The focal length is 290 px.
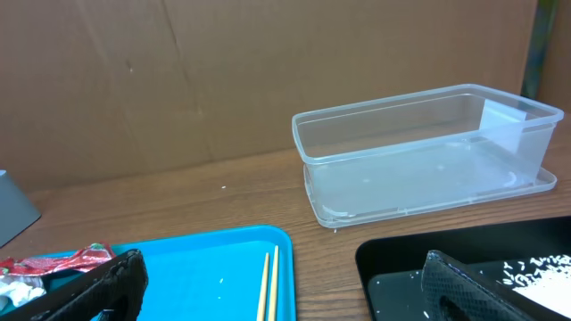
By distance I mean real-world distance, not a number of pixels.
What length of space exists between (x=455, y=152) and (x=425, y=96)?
17.2cm

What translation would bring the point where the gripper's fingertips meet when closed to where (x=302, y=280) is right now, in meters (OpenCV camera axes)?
(0.021, 0.096, 0.217)

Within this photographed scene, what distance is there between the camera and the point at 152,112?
593mm

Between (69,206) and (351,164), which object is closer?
(351,164)

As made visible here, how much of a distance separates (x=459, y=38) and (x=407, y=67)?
0.354 ft

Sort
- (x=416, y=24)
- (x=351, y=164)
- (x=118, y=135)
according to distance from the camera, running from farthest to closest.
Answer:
(x=118, y=135), (x=416, y=24), (x=351, y=164)

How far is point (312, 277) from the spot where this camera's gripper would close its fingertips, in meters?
0.240

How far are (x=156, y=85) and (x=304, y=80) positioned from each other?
29.3 centimetres

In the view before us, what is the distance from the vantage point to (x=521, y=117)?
1.250 ft

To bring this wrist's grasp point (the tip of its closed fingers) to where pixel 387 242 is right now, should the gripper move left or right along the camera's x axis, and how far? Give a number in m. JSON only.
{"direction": "right", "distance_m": 0.104}

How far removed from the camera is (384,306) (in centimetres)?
26.6

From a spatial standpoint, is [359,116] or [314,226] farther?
[359,116]

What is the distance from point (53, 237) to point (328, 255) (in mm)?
460

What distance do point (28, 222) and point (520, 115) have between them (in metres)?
0.837

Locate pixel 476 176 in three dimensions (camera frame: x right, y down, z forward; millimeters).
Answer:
(248, 23, 367)

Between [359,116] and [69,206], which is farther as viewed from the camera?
[69,206]

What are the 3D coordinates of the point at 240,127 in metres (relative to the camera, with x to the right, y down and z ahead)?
(-0.090, -0.067, 0.615)

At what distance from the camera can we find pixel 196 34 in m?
0.530

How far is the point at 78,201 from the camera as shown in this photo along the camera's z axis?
0.587 m

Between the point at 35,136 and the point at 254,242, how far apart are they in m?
0.566

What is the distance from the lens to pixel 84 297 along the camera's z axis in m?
0.067

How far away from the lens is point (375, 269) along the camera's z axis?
0.963 ft

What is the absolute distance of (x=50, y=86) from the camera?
0.564 metres

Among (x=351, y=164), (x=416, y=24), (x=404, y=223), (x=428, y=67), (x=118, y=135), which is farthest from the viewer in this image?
(x=118, y=135)

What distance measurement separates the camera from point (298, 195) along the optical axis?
46.5cm

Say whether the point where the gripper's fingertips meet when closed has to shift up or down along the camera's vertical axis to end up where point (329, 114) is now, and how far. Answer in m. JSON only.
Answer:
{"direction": "up", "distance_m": 0.109}

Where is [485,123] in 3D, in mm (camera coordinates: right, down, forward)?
(324, -57, 458)
